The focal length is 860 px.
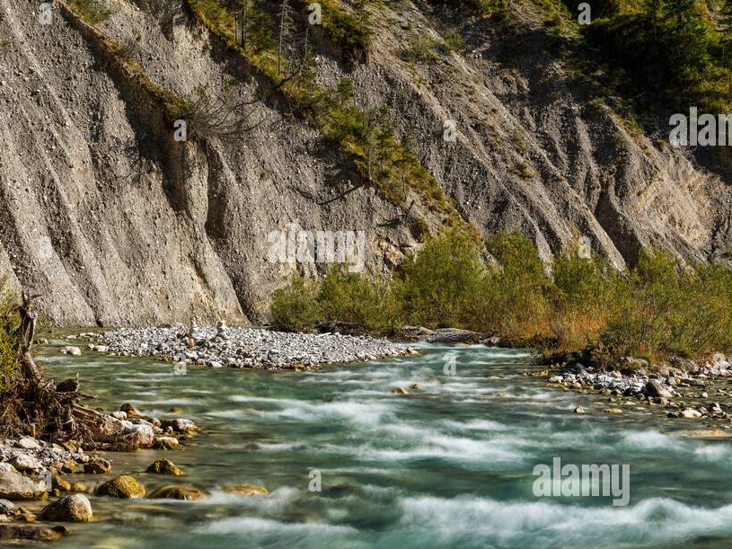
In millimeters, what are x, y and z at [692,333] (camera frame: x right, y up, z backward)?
(8720, -1593, -23646)

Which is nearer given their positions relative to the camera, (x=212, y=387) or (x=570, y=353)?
(x=212, y=387)

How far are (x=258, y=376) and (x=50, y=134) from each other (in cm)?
1910

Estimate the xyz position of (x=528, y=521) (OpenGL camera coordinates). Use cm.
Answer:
(177, -269, -949)

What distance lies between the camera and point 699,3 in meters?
69.3

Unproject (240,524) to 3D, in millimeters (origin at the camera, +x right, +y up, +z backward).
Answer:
(-1308, -2595, -8878)

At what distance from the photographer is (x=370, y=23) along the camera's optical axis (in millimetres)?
55723

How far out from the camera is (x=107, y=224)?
117ft

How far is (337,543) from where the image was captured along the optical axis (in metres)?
8.68

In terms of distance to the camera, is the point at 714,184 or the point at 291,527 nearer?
the point at 291,527

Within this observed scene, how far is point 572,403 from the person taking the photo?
58.0 feet

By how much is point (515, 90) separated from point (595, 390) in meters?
43.5

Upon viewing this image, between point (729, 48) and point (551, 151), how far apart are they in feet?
50.4

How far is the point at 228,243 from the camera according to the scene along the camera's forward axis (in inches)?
1565

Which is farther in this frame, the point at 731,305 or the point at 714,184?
the point at 714,184

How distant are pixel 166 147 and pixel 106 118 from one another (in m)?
2.95

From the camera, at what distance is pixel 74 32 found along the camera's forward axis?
3841 centimetres

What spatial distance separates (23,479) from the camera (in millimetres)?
9098

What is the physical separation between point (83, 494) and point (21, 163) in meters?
26.8

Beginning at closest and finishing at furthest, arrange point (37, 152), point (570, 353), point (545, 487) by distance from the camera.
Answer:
point (545, 487) → point (570, 353) → point (37, 152)

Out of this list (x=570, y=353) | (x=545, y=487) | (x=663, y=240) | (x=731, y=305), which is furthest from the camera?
(x=663, y=240)

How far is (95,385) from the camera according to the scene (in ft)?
59.2

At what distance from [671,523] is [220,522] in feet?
16.2
